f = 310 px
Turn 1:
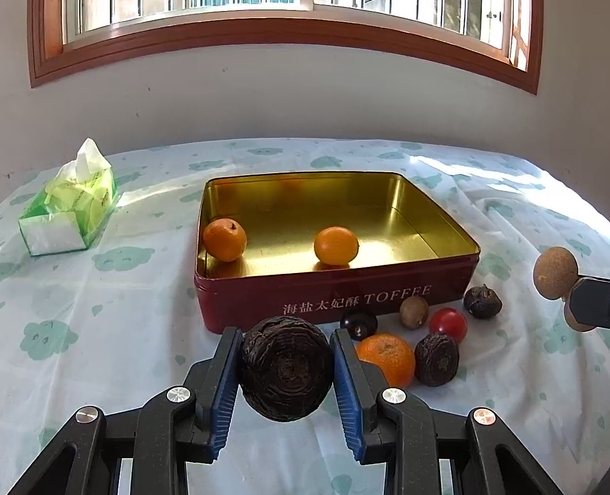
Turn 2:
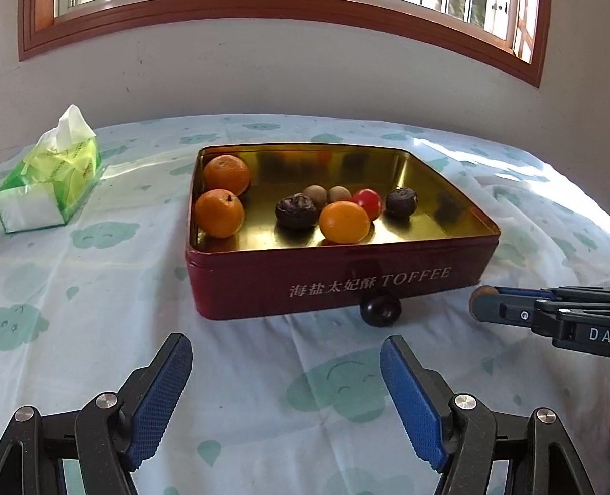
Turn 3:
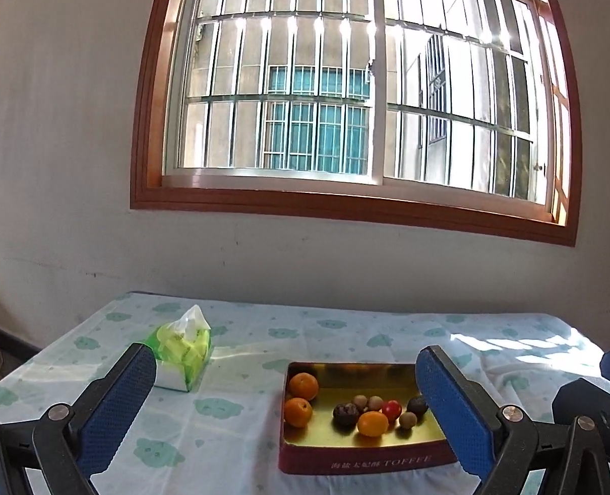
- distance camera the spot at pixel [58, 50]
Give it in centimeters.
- In this image, the depth of the spot at pixel [58, 50] is roughly 78.6cm.
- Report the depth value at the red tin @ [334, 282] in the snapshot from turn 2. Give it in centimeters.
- The red tin @ [334, 282] in the snapshot from turn 2 appears at a camera distance of 18.8cm.
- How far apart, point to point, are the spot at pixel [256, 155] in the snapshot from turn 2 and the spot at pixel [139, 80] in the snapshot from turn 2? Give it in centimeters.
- The spot at pixel [256, 155] in the snapshot from turn 2 and the spot at pixel [139, 80] in the snapshot from turn 2 are 52.6cm apart.
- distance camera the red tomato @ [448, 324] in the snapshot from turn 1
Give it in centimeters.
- The distance between the lens and the red tomato @ [448, 324] in the snapshot from turn 1 is 20.5cm.
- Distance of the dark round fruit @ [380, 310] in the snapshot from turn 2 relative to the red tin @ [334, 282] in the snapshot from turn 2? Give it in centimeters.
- Taking depth into account, the red tin @ [334, 282] in the snapshot from turn 2 and the dark round fruit @ [380, 310] in the snapshot from turn 2 are 3.3cm apart.
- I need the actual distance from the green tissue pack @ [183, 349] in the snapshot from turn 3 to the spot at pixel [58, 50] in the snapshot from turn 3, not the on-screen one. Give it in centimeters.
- As the crow flies, the green tissue pack @ [183, 349] in the snapshot from turn 3 to the spot at pixel [58, 50] in the snapshot from turn 3 is 134.8cm.
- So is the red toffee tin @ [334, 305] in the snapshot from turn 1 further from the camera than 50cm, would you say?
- No.
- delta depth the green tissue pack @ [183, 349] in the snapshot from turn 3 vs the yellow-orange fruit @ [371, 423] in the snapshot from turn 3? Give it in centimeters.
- Along the optical axis, the green tissue pack @ [183, 349] in the snapshot from turn 3 lies beyond the yellow-orange fruit @ [371, 423] in the snapshot from turn 3 by 8.7cm.
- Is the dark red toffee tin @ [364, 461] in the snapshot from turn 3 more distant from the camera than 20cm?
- Yes.
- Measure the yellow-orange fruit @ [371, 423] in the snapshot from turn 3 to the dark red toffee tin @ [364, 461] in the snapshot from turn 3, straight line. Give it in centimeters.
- The estimated distance from the dark red toffee tin @ [364, 461] in the snapshot from turn 3 to the yellow-orange fruit @ [371, 423] in the snapshot from turn 3 is 7.0cm.
